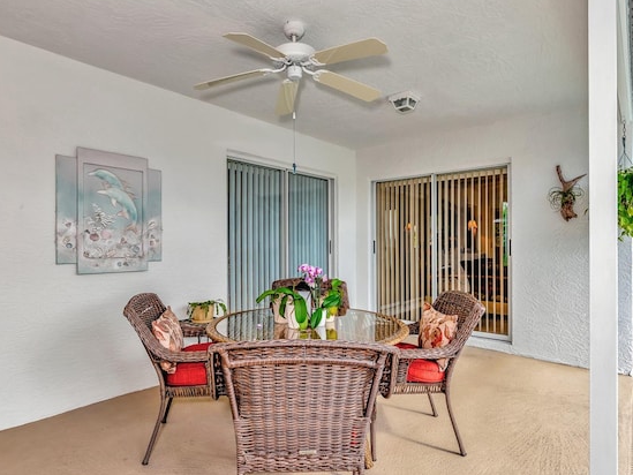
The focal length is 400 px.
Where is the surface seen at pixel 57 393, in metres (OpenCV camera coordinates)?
(-1.80, 1.08, 2.72)

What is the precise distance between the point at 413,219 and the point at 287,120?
205 centimetres

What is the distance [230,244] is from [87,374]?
5.40 feet

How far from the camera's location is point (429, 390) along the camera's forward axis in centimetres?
226

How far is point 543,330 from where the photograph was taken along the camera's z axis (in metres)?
4.02

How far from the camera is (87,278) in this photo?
2.88 m

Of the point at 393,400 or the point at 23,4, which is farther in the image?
the point at 393,400

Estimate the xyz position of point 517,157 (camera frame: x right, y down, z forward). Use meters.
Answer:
(2.11, -0.84, 4.18)

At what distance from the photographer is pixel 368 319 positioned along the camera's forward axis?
8.76 feet

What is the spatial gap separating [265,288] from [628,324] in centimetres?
345

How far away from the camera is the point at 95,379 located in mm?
2914

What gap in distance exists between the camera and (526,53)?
8.82 feet

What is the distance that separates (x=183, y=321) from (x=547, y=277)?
3.49m

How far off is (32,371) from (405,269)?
3999mm

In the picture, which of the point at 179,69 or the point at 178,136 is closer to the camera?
the point at 179,69

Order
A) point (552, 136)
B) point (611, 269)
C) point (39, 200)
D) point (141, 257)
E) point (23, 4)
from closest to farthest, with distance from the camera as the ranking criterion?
1. point (611, 269)
2. point (23, 4)
3. point (39, 200)
4. point (141, 257)
5. point (552, 136)

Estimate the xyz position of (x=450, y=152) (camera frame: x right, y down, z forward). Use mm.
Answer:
(1551, -985, 4613)

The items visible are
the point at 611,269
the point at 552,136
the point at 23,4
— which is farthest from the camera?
the point at 552,136

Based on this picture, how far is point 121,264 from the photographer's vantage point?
9.99 ft

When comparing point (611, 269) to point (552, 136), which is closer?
point (611, 269)

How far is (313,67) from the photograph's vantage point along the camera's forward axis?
2.51 meters

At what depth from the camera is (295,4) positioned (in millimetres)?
2100

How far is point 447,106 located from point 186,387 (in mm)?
3252
